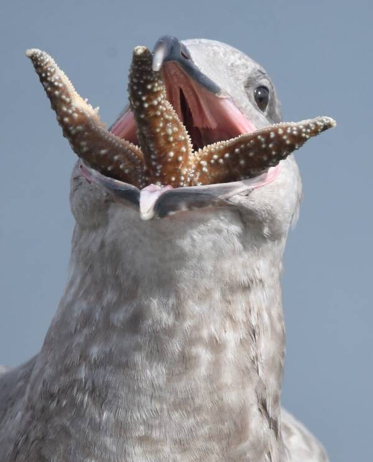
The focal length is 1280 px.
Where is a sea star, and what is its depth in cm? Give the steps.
Position in the image: (163, 133)
Endpoints: (51, 106), (283, 158)
Span in the image = sqrt((283 - 51)^2 + (158 - 106)^2) = 238 px
Actual span: about 9.0 cm
Depth = focal length * actual span / span in the image = 1280 * 9.0 / 238 = 48.4 cm
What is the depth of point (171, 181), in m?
0.481
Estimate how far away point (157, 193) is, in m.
0.471
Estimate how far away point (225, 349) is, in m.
0.523
